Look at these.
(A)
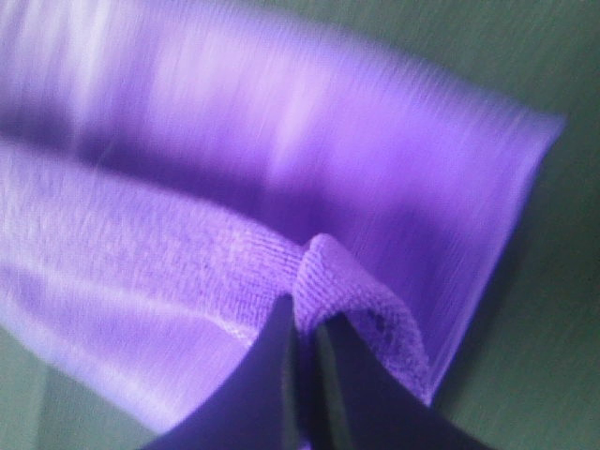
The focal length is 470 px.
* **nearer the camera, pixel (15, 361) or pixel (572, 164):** pixel (572, 164)
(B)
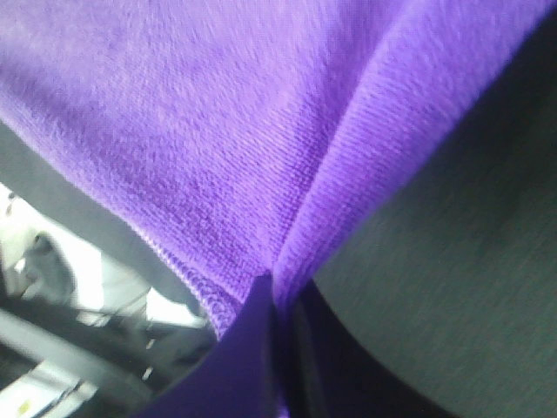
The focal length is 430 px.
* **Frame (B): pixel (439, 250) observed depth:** 18.6 cm
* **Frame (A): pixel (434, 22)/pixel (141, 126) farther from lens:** pixel (141, 126)
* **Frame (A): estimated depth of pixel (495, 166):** 15.3 cm
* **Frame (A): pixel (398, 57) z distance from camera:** 16.1 cm
